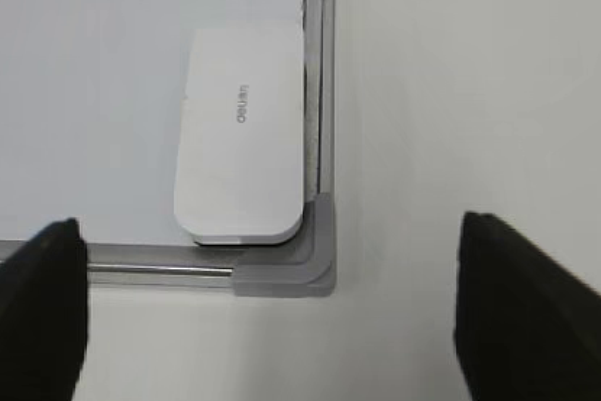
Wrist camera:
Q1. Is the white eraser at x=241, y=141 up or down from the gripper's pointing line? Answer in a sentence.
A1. To aim directly at the white eraser at x=241, y=141, the end effector must shift, in its own frame, down.

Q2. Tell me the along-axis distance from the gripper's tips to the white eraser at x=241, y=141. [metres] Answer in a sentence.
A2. The axial distance from the jaws to the white eraser at x=241, y=141 is 0.217 m.

